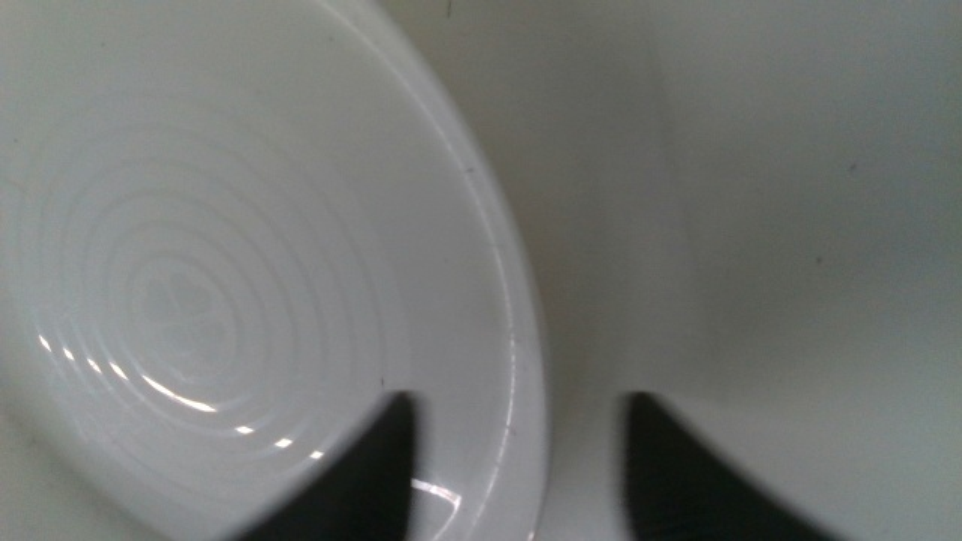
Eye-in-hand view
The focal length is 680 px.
<question>How far ahead, along the approach direction, is the white bowl near [265, 271] from the gripper fingers?</question>
<answer>1.3 inches.</answer>
<question>Is the white bowl near [265, 271] left or right of the robot hand?</question>
<answer>Left.</answer>
<question>Estimate the vertical offset, in the gripper's own frame, from the end-effector axis to the white bowl near [265, 271].</question>
<answer>0.9 inches up.</answer>
